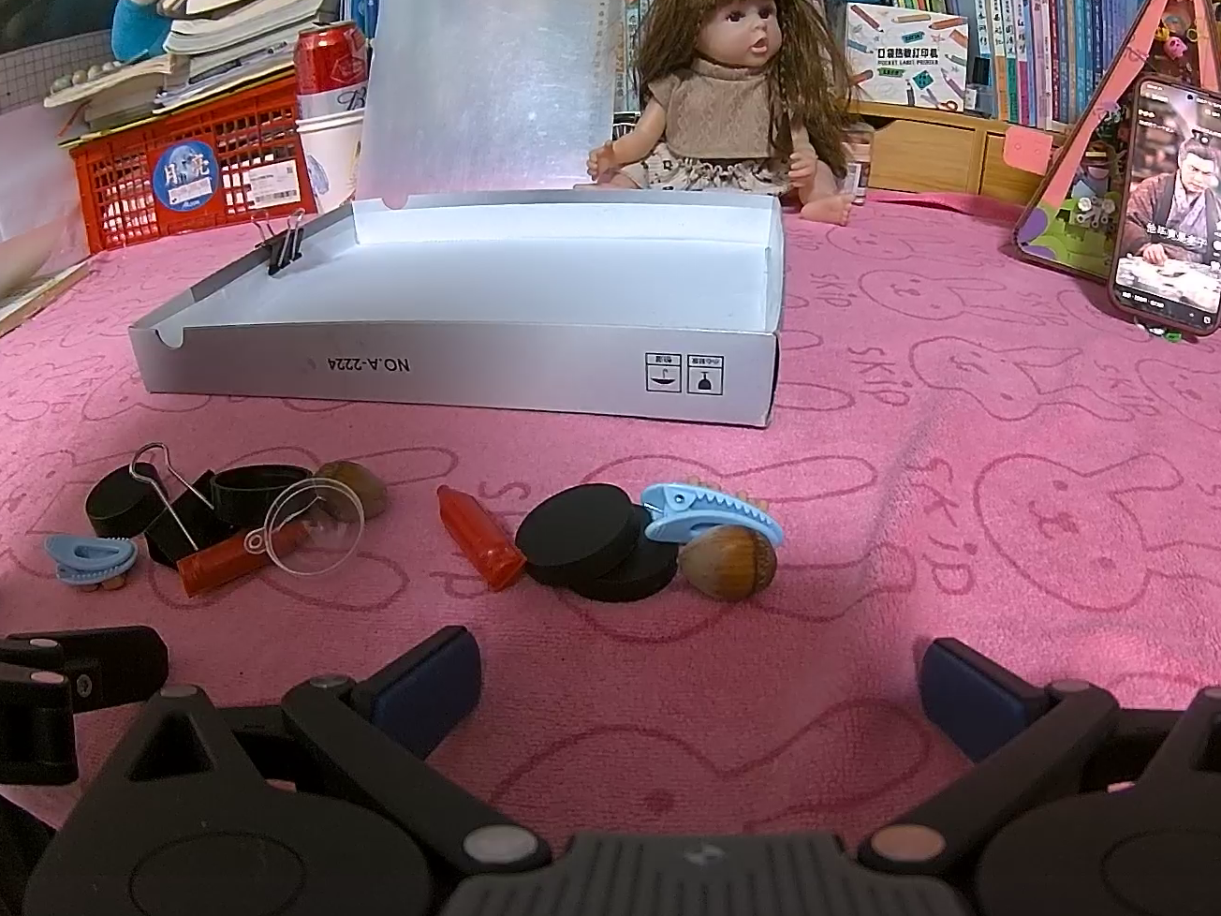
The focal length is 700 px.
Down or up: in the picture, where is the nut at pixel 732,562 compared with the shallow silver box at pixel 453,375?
down

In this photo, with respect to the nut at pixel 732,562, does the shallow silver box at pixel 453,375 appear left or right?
left

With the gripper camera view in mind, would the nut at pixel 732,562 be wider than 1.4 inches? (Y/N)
N

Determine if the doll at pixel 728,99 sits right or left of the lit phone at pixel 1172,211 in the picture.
left

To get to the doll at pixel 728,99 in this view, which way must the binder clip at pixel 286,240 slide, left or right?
right

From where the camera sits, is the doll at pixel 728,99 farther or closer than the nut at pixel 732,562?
farther

